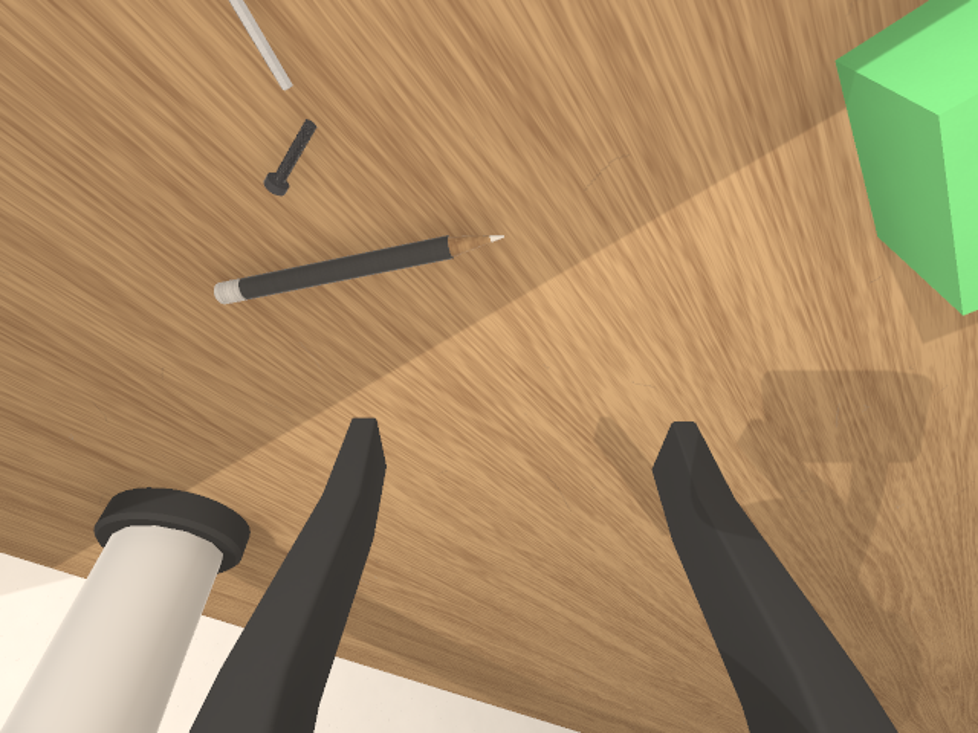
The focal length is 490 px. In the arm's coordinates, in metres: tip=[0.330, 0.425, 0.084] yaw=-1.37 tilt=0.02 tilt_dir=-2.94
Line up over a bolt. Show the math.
Bolt: at (289, 161)
Where the gripper would land: (509, 235)
Gap right in the picture ≈ -0.074 m
Gap up in the picture ≈ 0.029 m
Picture right, in the arm's axes = (cos(yaw), sin(yaw)) = (cos(-1.37), sin(-1.37)) = (0.199, -0.980)
Picture up, in the arm's axes = (-sin(yaw), cos(yaw)) = (0.980, 0.199)
Move = gap right * picture right + gap up * picture up = -0.074 * (0.199, -0.980) + 0.029 * (0.980, 0.199) = (0.014, 0.078) m
Goal = tip + move = (0.330, 0.425) + (0.014, 0.078) = (0.344, 0.503) m
Length of the move = sqrt(0.014^2 + 0.078^2) = 0.079 m
Lined up already (within 0.02 m)? 0.079 >= 0.02, so no
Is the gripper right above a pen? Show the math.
Pen: at (349, 268)
Where the gripper would land: (509, 235)
Gap right in the picture ≈ -0.060 m
Gap up in the picture ≈ -0.010 m
Picture right, in the arm's axes = (cos(yaw), sin(yaw)) = (cos(-1.37), sin(-1.37)) = (0.199, -0.980)
Picture up, in the arm's axes = (-sin(yaw), cos(yaw)) = (0.980, 0.199)
Move = gap right * picture right + gap up * picture up = -0.060 * (0.199, -0.980) + (-0.010) * (0.980, 0.199) = (-0.022, 0.057) m
Goal = tip + move = (0.330, 0.425) + (-0.022, 0.057) = (0.308, 0.482) m
Length of the move = sqrt((-0.022)^2 + 0.057^2) = 0.061 m
Lined up (within 0.02 m)? 0.061 >= 0.02, so no
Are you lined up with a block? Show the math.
Block: at (922, 141)
Where the gripper would land: (509, 235)
Gap right in the picture ≈ 0.100 m
Gap up in the picture ≈ 0.052 m
Picture right, in the arm's axes = (cos(yaw), sin(yaw)) = (cos(-1.37), sin(-1.37)) = (0.199, -0.980)
Picture up, in the arm's axes = (-sin(yaw), cos(yaw)) = (0.980, 0.199)
Move = gap right * picture right + gap up * picture up = 0.100 * (0.199, -0.980) + 0.052 * (0.980, 0.199) = (0.071, -0.088) m
Goal = tip + move = (0.330, 0.425) + (0.071, -0.088) = (0.401, 0.337) m
Length of the move = sqrt(0.071^2 + (-0.088)^2) = 0.113 m
Lined up (within 0.02 m)? 0.113 >= 0.02, so no
